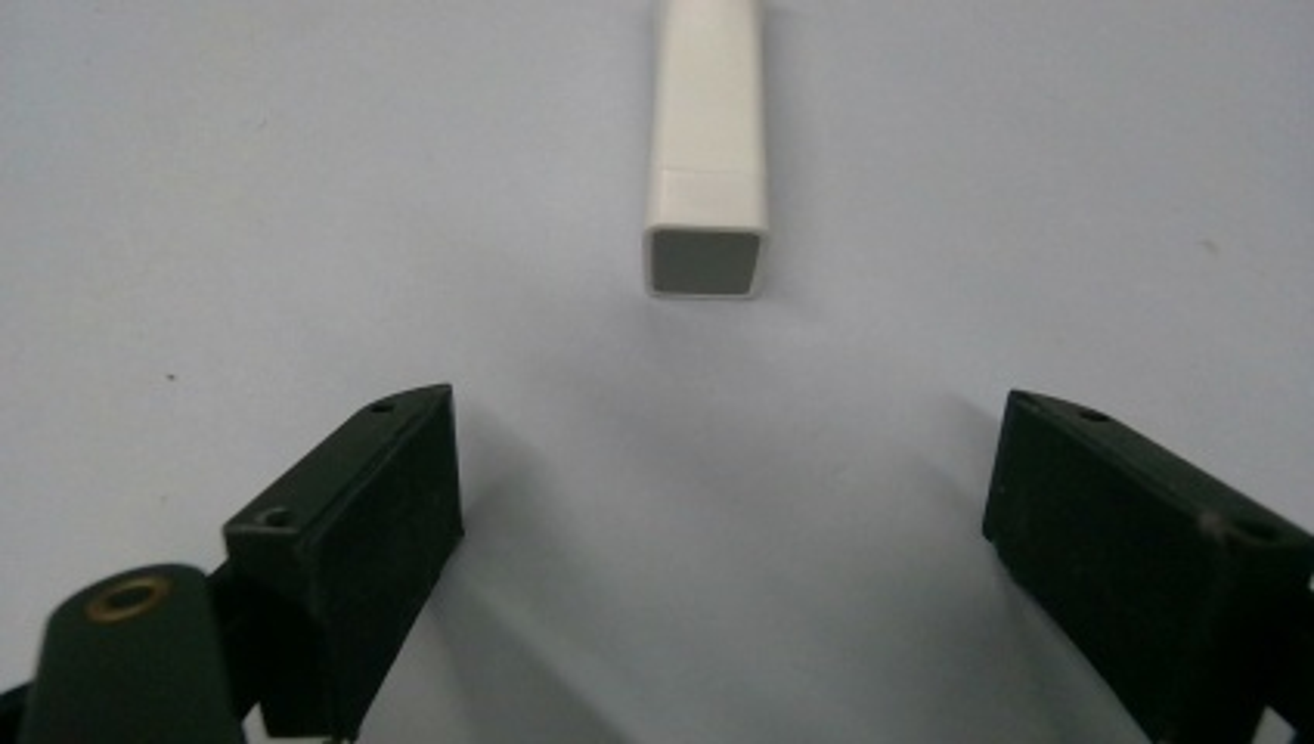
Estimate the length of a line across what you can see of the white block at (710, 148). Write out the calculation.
True span: about 1.8 cm
Edges: (652, 148), (763, 148)
Apparent span = 763 - 652 = 111 px
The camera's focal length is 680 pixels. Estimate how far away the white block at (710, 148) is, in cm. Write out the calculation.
Distance from the camera = focal length * true span / apparent span = 680 * 1.8 / 111 = 11.0 cm
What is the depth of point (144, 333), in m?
0.118
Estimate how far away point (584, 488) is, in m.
0.105
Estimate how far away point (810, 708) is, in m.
0.090
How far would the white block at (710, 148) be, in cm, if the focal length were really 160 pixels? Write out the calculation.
Distance from the camera = focal length * true span / apparent span = 160 * 1.8 / 111 = 2.6 cm
